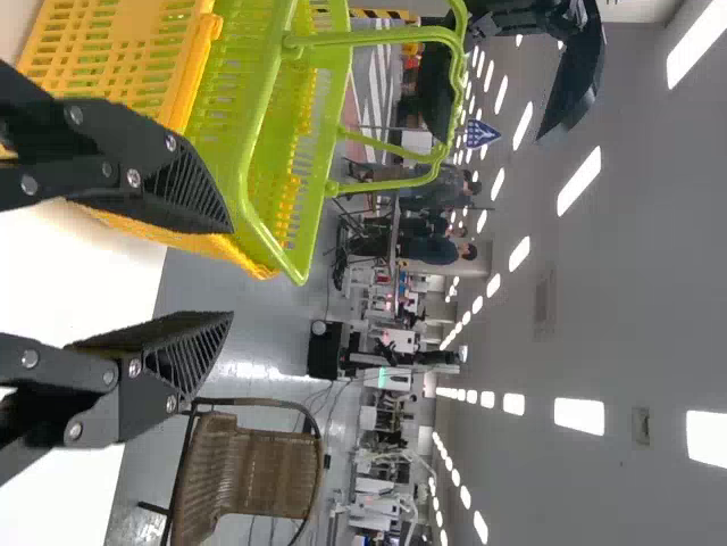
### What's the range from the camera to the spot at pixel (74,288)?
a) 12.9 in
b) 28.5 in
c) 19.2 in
c)

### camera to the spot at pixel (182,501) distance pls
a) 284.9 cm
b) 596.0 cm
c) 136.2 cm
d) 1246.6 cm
c)

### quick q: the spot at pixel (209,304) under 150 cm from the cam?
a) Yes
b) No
b)

